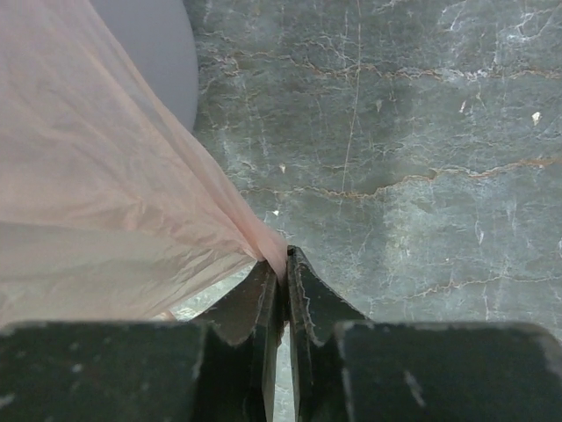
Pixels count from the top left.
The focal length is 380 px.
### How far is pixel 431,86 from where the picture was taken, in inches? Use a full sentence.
Seen from the camera, pixel 431,86 lies at a depth of 7.1 in.

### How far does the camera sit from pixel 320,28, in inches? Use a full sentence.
Along the camera's viewing axis, pixel 320,28 is 7.4 in out.

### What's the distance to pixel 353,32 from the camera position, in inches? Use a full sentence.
Looking through the camera, pixel 353,32 is about 7.3 in away.

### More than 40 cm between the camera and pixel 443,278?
nope

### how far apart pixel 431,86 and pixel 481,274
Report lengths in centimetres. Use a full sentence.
From pixel 431,86 to pixel 481,274 it is 9.7 cm.

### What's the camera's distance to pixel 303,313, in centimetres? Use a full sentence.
Pixel 303,313 is at a depth of 8.3 cm.

